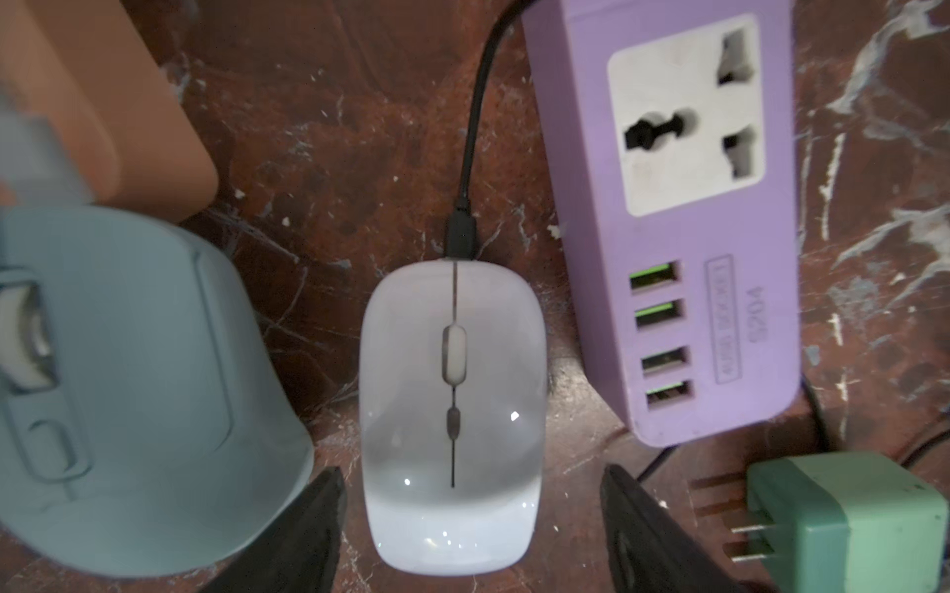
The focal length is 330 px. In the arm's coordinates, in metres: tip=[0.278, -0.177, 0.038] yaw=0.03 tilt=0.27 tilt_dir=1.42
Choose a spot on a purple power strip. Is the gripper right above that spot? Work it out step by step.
Purple power strip: at (668, 231)
Going straight down, the gripper lands at: (472, 472)
Error right in the image ≈ 0.048 m
Error up in the image ≈ 0.067 m
Image right, in the arm's axes = (cos(yaw), sin(yaw)) = (cos(0.03), sin(0.03)) = (1.000, 0.030)
Image up, in the arm's axes = (-sin(yaw), cos(yaw)) = (-0.030, 1.000)
Move = error right · image right + error up · image up = 0.048 · (1.000, 0.030) + 0.067 · (-0.030, 1.000) = (0.046, 0.068) m
Target = tip + move = (0.278, -0.177) + (0.046, 0.068) = (0.324, -0.109) m
Distance to move = √(0.046² + 0.068²) = 0.082 m
Lined up (within 0.02 m)? 0.082 ≥ 0.02, so no
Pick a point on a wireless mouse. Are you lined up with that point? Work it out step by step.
Wireless mouse: at (452, 410)
Going straight down, the gripper lands at: (472, 472)
Error right in the image ≈ -0.005 m
Error up in the image ≈ 0.019 m
Image right, in the arm's axes = (cos(yaw), sin(yaw)) = (cos(0.03), sin(0.03)) = (1.000, 0.030)
Image up, in the arm's axes = (-sin(yaw), cos(yaw)) = (-0.030, 1.000)
Move = error right · image right + error up · image up = -0.005 · (1.000, 0.030) + 0.019 · (-0.030, 1.000) = (-0.006, 0.019) m
Target = tip + move = (0.278, -0.177) + (-0.006, 0.019) = (0.272, -0.158) m
Distance to move = √((-0.006)² + 0.019²) = 0.01992 m
Lined up (within 0.02 m)? 0.01992 < 0.02, so yes
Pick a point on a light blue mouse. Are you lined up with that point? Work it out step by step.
Light blue mouse: at (128, 385)
Going straight down, the gripper lands at: (472, 472)
Error right in the image ≈ -0.069 m
Error up in the image ≈ 0.039 m
Image right, in the arm's axes = (cos(yaw), sin(yaw)) = (cos(0.03), sin(0.03)) = (1.000, 0.030)
Image up, in the arm's axes = (-sin(yaw), cos(yaw)) = (-0.030, 1.000)
Move = error right · image right + error up · image up = -0.069 · (1.000, 0.030) + 0.039 · (-0.030, 1.000) = (-0.070, 0.037) m
Target = tip + move = (0.278, -0.177) + (-0.070, 0.037) = (0.208, -0.140) m
Distance to move = √((-0.070)² + 0.037²) = 0.079 m
Lined up (within 0.02 m)? 0.079 ≥ 0.02, so no
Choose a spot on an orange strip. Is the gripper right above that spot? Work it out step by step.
Orange strip: at (102, 102)
Going straight down, the gripper lands at: (472, 472)
Error right in the image ≈ -0.083 m
Error up in the image ≈ 0.094 m
Image right, in the arm's axes = (cos(yaw), sin(yaw)) = (cos(0.03), sin(0.03)) = (1.000, 0.030)
Image up, in the arm's axes = (-sin(yaw), cos(yaw)) = (-0.030, 1.000)
Move = error right · image right + error up · image up = -0.083 · (1.000, 0.030) + 0.094 · (-0.030, 1.000) = (-0.086, 0.092) m
Target = tip + move = (0.278, -0.177) + (-0.086, 0.092) = (0.192, -0.085) m
Distance to move = √((-0.086)² + 0.092²) = 0.126 m
Lined up (within 0.02 m)? 0.126 ≥ 0.02, so no
